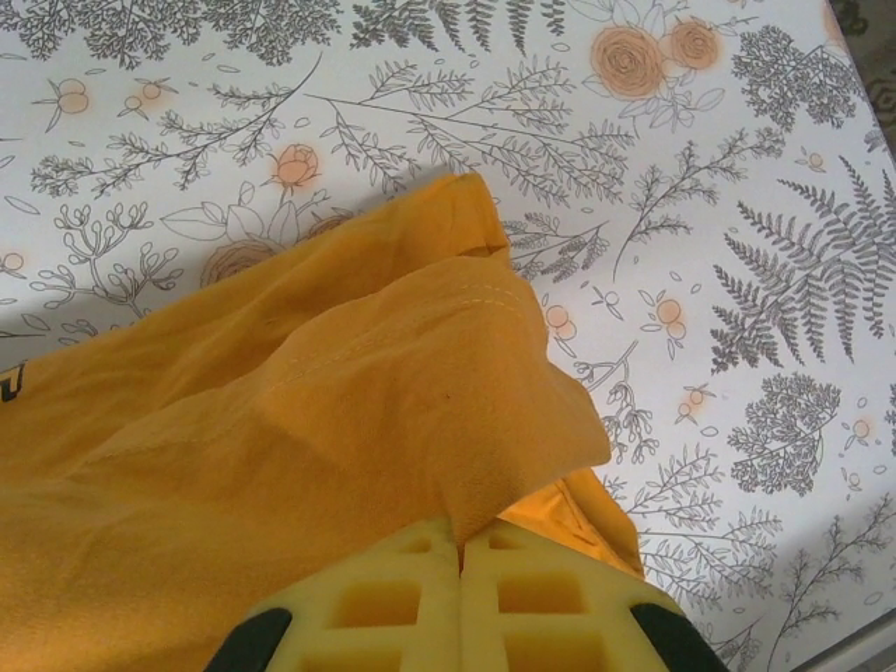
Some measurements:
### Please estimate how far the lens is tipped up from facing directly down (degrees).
12

